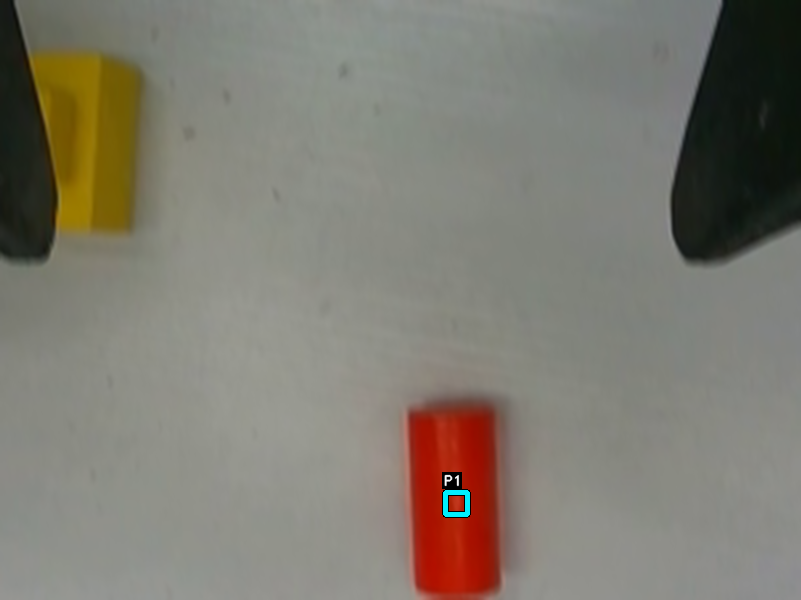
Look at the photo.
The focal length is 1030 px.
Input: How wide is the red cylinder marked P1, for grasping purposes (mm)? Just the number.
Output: 25
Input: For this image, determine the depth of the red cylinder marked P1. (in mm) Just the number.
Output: 274
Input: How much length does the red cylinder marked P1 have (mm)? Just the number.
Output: 52
